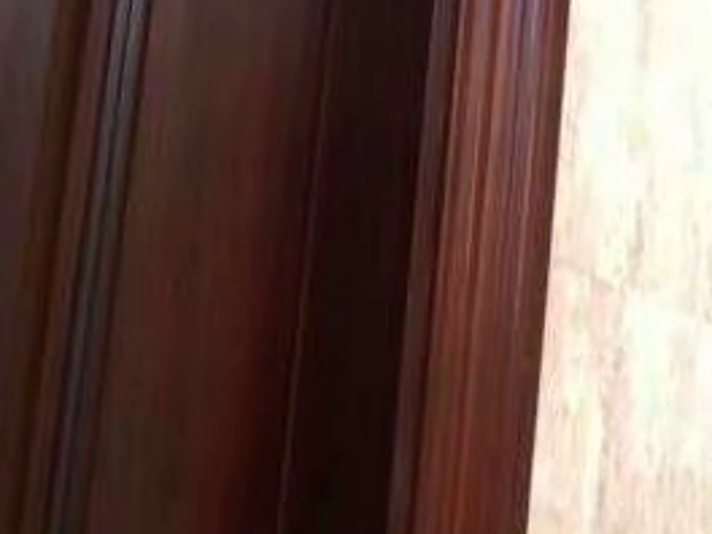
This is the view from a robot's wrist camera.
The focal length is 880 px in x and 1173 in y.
Prompt: Depth estimate for the spot at pixel (327, 235), please. (in inches)
Response: 19.6

Prompt: What's the depth to the spot at pixel (106, 419) (inches)?
Response: 17.0

Prompt: what's the real distance the spot at pixel (106, 419) to the spot at pixel (513, 144)
(in inches)
Response: 9.1

Prompt: Could you check if the spot at pixel (432, 454) is closer to the camera than 40 inches?
Response: yes

Prompt: How far from the spot at pixel (222, 524) is the spot at pixel (327, 235) (inches)?
Response: 5.3

Prompt: How far away from the viewer does the spot at pixel (513, 144) sit (inches)?
Response: 17.9

Prompt: Tell me the distance between the camera and the spot at pixel (82, 357). (in inches)
Response: 16.8

Prompt: How far away from the viewer does the spot at pixel (222, 524) sit (inches)?
Response: 18.3

